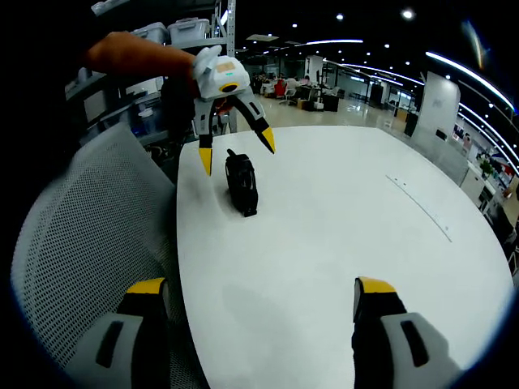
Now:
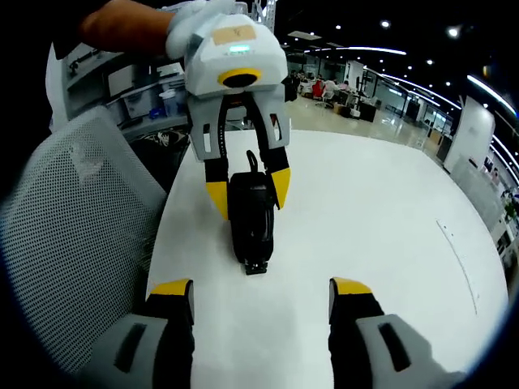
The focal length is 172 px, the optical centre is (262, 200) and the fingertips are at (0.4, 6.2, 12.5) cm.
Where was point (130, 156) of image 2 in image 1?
[146, 160]
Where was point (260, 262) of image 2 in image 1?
[251, 207]
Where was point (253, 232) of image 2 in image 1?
[244, 183]
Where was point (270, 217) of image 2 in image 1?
[253, 176]
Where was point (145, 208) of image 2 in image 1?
[161, 197]
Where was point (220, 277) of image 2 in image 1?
[226, 225]
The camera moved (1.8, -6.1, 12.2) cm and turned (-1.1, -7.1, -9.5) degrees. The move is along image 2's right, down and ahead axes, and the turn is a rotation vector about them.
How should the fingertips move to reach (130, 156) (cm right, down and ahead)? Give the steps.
In image 1: (146, 160)
Lens distortion: too large to triangulate
Depth ≈ 20.4 cm
Right of the camera ≈ -20.8 cm
Down from the camera ≈ -6.9 cm
From the fingertips = (right, down, depth) − fingertips = (-20.8, -6.9, 20.4) − (0.4, 6.2, 12.5) = (-21.2, -13.1, 7.9) cm
Between the fingers? no
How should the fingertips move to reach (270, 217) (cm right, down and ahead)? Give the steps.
In image 1: (253, 176)
Lens distortion: small
Without the rotation = (253, 176) rotated by (1.1, 7.1, 9.5) degrees = (279, 173)
Disparity in y = 173 − 217 = -44 px
Pixels from centre = 173 − 200 = -27 px
Depth = (focal length × move down − pixels from centre × move ahead) ÷ disparity = (172 × (-6.1) − (-27) × 12.2) ÷ (-44) = (-1049.2 − (-329.4)) ÷ (-44) = -719.8 ÷ (-44) = 16.4 cm
Right of the camera = (x − centre x) × depth ÷ focal length = (270 − 262) × 16.4 ÷ 172 = 0.8 cm
Down from the camera = (y − centre y) × depth ÷ focal length = (217 − 200) × 16.4 ÷ 172 = 1.6 cm
From the fingertips = (right, down, depth) − fingertips = (0.8, 1.6, 16.4) − (0.4, 6.2, 12.5) = (0.4, -4.6, 3.9) cm
Between the fingers? no
